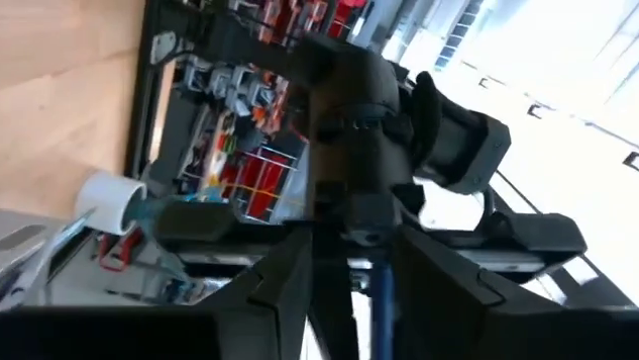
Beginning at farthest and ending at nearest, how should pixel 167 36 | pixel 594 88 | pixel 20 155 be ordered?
1. pixel 594 88
2. pixel 167 36
3. pixel 20 155

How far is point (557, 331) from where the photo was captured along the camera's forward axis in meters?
0.041

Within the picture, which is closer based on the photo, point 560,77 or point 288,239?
point 288,239

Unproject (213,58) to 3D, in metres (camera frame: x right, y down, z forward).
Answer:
(-0.184, -0.211, 0.566)

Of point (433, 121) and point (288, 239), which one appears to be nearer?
point (288, 239)

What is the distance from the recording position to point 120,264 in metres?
3.047

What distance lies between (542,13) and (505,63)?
1.900ft

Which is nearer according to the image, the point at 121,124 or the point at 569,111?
the point at 121,124

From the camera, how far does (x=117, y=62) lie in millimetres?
495

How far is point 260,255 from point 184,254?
0.033m

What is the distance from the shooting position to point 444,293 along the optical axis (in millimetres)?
69

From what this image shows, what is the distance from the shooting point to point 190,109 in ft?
6.700

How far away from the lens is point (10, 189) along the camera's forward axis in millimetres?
364

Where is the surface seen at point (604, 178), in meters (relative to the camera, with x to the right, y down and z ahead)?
(2.342, -0.012, 2.654)

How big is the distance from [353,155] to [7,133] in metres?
0.385

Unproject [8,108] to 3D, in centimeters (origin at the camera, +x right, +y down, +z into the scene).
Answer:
(-31.1, -7.1, 32.4)

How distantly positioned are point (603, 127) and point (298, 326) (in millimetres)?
3678

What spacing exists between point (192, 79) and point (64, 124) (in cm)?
183.0

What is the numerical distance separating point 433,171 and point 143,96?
557 mm

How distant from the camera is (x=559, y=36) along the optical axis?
10.891 feet

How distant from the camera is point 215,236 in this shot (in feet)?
0.430

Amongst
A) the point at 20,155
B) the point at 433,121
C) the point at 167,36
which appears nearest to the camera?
the point at 433,121

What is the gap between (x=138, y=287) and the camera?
12.250ft
